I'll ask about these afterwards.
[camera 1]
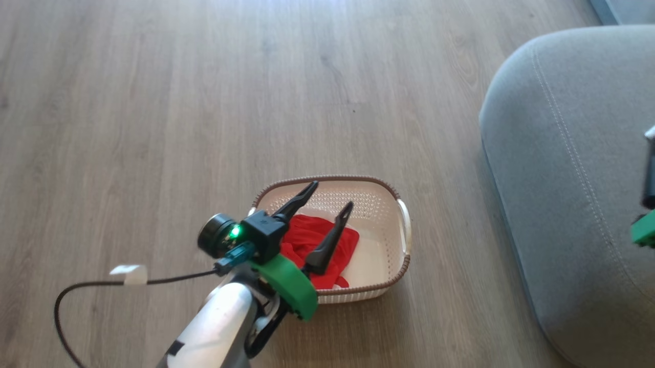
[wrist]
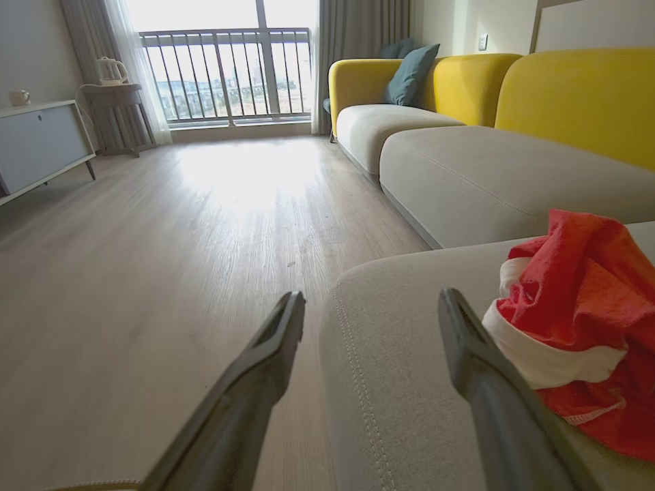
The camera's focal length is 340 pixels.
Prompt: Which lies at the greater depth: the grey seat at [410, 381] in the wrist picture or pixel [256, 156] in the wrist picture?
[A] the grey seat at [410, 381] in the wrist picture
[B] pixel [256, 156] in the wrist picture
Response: [B] pixel [256, 156] in the wrist picture

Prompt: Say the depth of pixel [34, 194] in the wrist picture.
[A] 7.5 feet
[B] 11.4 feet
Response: [A] 7.5 feet

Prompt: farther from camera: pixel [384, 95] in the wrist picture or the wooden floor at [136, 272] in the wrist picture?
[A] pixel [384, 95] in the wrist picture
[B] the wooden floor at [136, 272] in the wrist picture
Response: [A] pixel [384, 95] in the wrist picture

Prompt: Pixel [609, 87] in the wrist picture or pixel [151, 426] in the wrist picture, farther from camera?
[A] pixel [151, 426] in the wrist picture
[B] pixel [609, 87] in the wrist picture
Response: [B] pixel [609, 87] in the wrist picture

